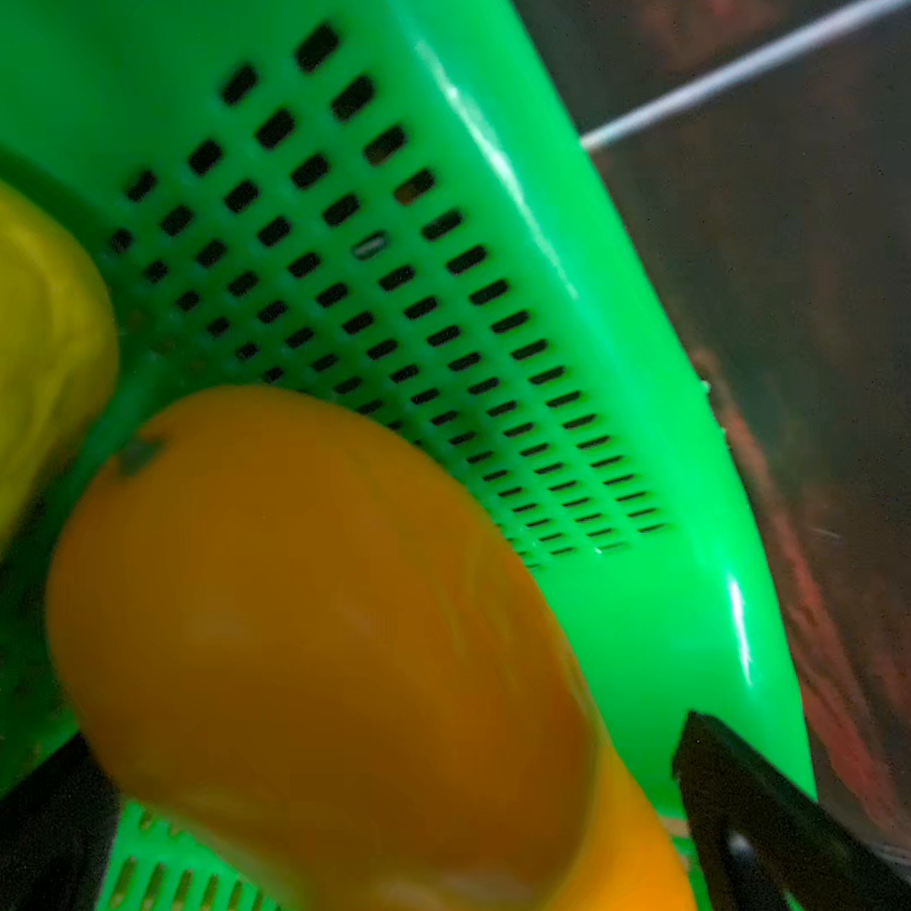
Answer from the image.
Getting the TCP in line with the green basket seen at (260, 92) takes 1.8 cm left and 9.1 cm up.
Measured along the approach axis, the fingertips are short of the green basket by 2.6 cm.
